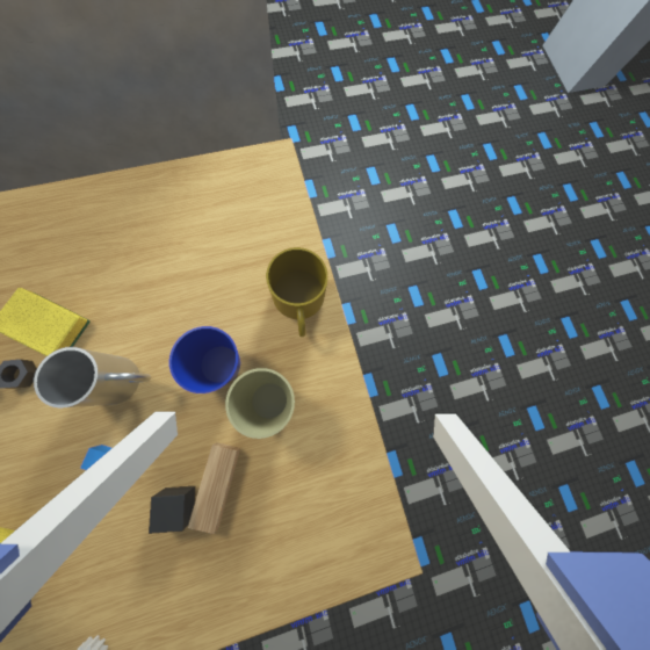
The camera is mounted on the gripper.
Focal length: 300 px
Query: How much reach is still needed along the approach axis to get level with the block located at (214,488)?
A) 430 millimetres
B) 243 millimetres
Result: B
Query: How far am I from the block located at (171,510), measured at the fingertips?
A) 1137 millimetres
B) 374 millimetres
C) 652 millimetres
Result: B
Query: From the wrist camera, does the cup located at (204,360) show up left or right of the gripper?
A) left
B) right
Result: A
Query: quick check: the mug located at (78,374) left or right of the tool tip
A) left
B) right
Result: A
Query: how far till the fingertips are even with the mug located at (78,374)
A) 283 millimetres
B) 175 millimetres
Result: A
Query: what in-plane offset gets the end effector aligned with the block located at (94,455) in the wrist cam view
A) 302 millimetres to the left / 187 millimetres up
B) 302 millimetres to the right / 187 millimetres up
C) 302 millimetres to the right / 187 millimetres down
D) 302 millimetres to the left / 187 millimetres down
Result: D
Query: With depth held fixed, what translation aligns the gripper with the block located at (214,488)?
A) 144 millimetres to the left / 232 millimetres down
B) 144 millimetres to the right / 232 millimetres down
C) 144 millimetres to the right / 232 millimetres up
D) 144 millimetres to the left / 232 millimetres up
Result: A
Query: Vertical offset of the mug located at (297,283) w.r.t. gripper axis, gripper frame.
A) 30 millimetres up
B) 30 millimetres down
Result: A
